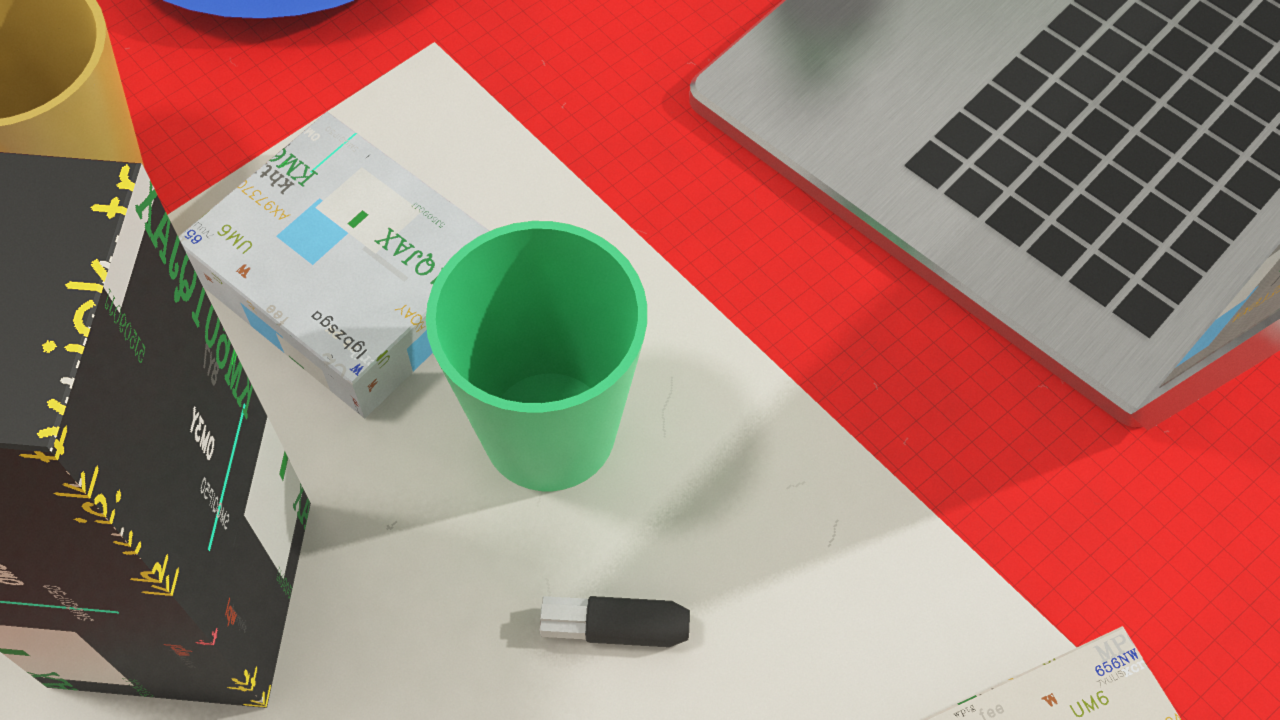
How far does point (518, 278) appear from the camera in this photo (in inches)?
18.34

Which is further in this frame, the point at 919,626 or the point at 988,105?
the point at 988,105

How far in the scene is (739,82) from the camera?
1.856 feet

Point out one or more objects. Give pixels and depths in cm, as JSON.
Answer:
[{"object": "plug", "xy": [615, 620], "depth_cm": 46.0}]

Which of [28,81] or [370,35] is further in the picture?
[370,35]

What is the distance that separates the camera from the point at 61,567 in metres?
0.349

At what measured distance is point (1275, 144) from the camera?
21.77 inches

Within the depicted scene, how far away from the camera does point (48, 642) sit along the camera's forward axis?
41.1 centimetres

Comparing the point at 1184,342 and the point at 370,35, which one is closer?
the point at 1184,342

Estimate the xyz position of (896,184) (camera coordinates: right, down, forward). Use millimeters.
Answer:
(98, -67, 543)

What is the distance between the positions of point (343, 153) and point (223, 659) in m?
0.201

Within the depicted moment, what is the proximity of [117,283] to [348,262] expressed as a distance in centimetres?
19.6

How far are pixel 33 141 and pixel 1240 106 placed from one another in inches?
17.65

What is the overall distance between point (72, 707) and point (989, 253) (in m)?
0.353

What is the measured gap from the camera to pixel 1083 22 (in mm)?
581

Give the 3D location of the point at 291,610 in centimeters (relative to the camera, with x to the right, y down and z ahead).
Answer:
(-11.5, 8.3, 47.3)

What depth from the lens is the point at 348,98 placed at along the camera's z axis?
575 millimetres

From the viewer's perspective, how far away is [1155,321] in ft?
1.689
